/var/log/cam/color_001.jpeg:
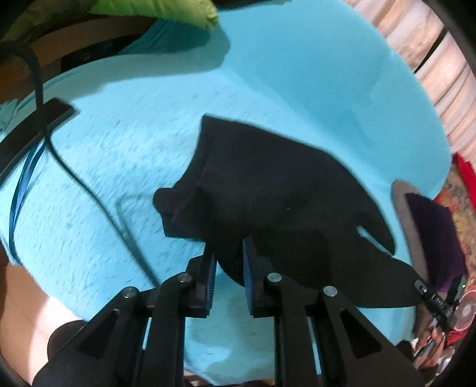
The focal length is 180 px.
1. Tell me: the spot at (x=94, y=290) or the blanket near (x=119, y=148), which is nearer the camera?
The spot at (x=94, y=290).
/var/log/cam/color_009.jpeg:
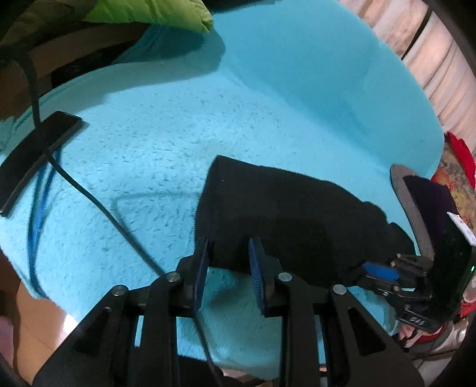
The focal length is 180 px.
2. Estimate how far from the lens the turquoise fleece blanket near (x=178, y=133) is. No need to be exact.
225mm.
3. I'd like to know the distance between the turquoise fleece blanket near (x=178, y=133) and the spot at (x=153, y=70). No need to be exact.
291mm.
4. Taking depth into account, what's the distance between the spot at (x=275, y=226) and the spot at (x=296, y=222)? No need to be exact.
26mm.
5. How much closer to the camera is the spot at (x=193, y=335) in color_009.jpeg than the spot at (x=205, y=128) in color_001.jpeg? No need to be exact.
131mm.
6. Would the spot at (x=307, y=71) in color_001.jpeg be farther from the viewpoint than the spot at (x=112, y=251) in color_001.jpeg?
Yep.
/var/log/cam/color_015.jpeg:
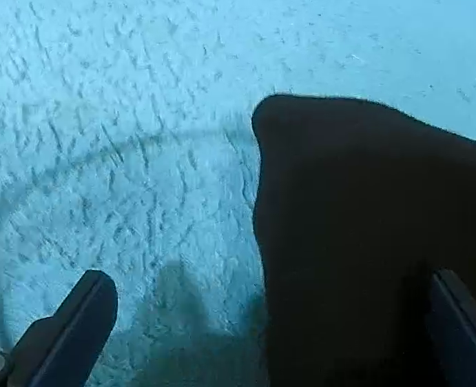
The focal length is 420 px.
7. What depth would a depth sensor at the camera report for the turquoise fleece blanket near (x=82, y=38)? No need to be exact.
204mm.
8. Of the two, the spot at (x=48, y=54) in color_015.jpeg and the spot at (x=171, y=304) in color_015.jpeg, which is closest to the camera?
The spot at (x=171, y=304) in color_015.jpeg.
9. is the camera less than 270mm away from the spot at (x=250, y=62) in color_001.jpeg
Nope.
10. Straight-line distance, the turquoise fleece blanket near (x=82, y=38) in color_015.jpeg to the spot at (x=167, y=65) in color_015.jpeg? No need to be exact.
49mm.
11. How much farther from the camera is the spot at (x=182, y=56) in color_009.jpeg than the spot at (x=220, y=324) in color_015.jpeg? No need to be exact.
323mm.
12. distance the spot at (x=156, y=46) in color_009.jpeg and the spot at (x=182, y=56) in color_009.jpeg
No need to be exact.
99mm.
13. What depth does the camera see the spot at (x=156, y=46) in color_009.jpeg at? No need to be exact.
417mm.
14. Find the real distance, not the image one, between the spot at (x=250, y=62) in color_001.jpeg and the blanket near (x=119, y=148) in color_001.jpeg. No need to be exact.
548mm.
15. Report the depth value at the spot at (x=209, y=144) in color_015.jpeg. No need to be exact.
191mm.
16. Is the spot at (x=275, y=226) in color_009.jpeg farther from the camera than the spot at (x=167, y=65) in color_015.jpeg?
Nope.
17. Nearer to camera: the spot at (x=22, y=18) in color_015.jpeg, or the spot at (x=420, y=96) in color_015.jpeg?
The spot at (x=22, y=18) in color_015.jpeg.
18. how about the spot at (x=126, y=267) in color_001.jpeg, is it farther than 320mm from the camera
Nope.
